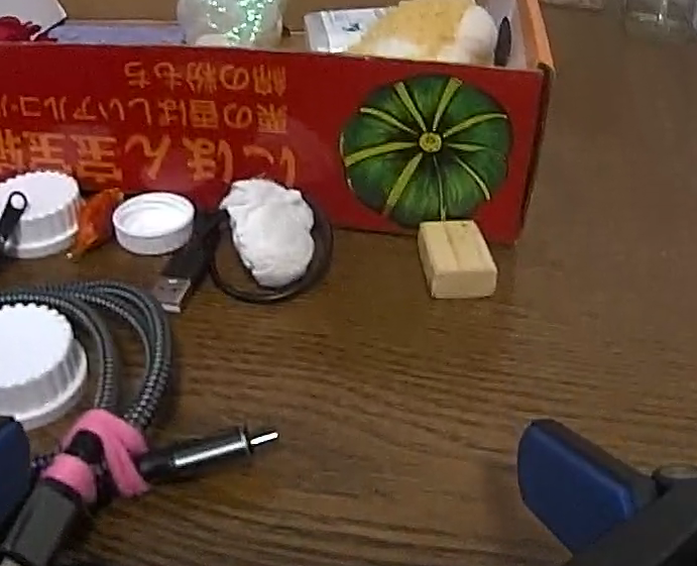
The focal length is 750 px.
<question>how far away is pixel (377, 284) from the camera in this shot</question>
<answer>26.1 centimeters</answer>
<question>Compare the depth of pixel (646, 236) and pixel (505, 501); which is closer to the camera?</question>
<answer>pixel (505, 501)</answer>
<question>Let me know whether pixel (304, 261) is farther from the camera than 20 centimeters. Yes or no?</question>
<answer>yes</answer>
